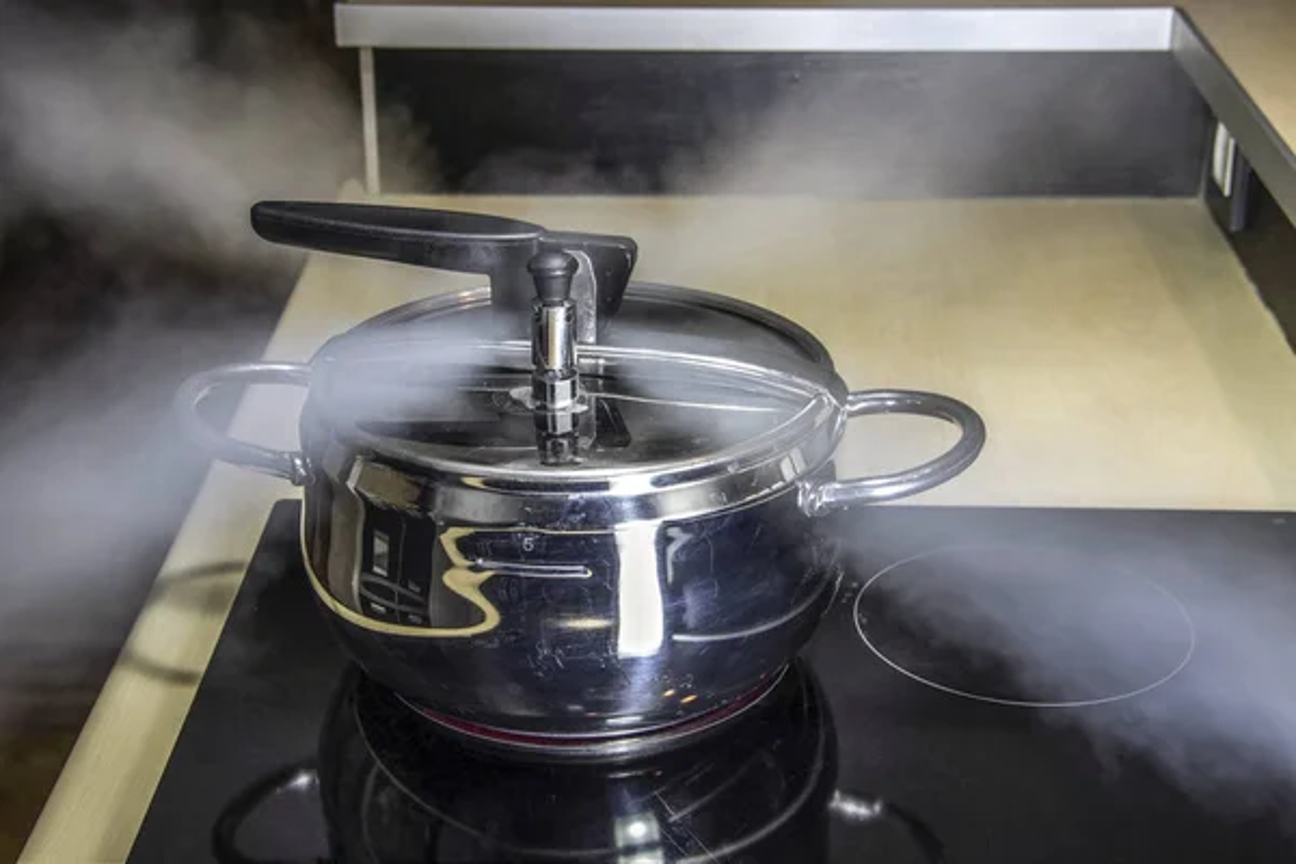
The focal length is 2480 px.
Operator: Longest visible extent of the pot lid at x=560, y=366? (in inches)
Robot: 10.4 inches
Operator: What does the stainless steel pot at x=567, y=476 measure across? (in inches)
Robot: 8.3 inches
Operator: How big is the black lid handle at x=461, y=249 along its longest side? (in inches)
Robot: 6.5 inches
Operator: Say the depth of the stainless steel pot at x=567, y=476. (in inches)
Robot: 39.0 inches
